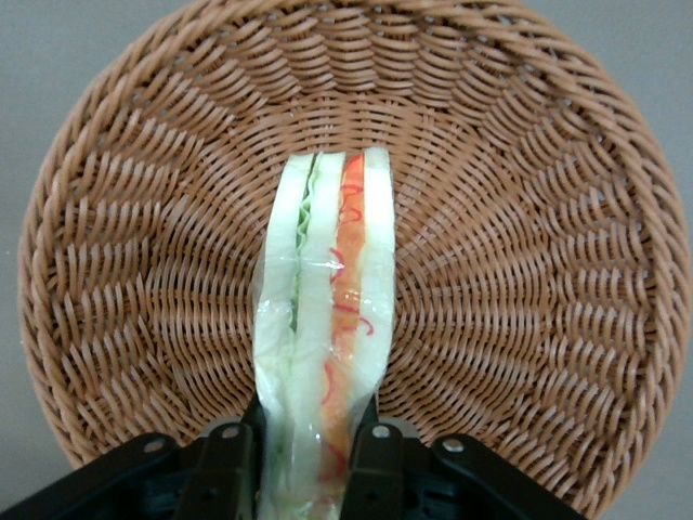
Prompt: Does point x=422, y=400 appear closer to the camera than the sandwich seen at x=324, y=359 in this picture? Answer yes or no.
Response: no

